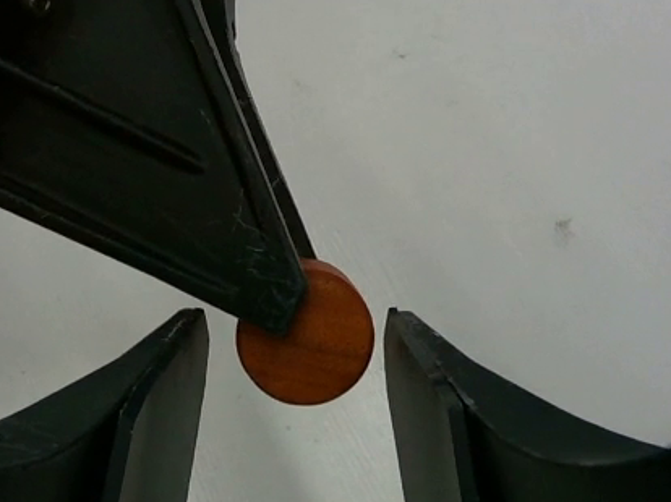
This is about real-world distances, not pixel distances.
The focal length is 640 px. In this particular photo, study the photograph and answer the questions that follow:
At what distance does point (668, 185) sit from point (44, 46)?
482 mm

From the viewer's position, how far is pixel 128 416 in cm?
8.5

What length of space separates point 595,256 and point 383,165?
0.167 m

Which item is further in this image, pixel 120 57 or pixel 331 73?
pixel 331 73

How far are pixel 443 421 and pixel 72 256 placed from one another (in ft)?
1.436

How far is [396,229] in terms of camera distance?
47.8 centimetres

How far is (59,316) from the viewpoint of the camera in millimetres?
454

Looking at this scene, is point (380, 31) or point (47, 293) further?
point (380, 31)

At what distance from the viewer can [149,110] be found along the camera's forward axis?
0.398 ft

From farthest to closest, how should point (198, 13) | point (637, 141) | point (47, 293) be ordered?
point (637, 141), point (47, 293), point (198, 13)

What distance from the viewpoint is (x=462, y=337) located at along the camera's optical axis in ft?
1.477

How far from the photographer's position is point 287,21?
0.545 m

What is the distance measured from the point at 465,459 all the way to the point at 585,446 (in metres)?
0.014

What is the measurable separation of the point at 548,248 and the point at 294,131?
0.212 meters

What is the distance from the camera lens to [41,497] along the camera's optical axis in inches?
2.22

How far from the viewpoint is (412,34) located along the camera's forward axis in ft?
1.774

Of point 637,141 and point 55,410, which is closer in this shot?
point 55,410

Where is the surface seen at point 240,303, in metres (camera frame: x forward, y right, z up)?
(0.125, -0.019, -0.010)

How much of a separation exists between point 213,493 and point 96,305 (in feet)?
0.517

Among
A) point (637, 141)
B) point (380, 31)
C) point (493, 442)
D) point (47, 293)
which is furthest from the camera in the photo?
point (380, 31)

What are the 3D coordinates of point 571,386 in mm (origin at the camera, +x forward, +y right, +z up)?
(439, 157, -90)

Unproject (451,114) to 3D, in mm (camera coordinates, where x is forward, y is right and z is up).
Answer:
(513, 92, 109)

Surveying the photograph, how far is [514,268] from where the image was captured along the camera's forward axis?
0.468 meters
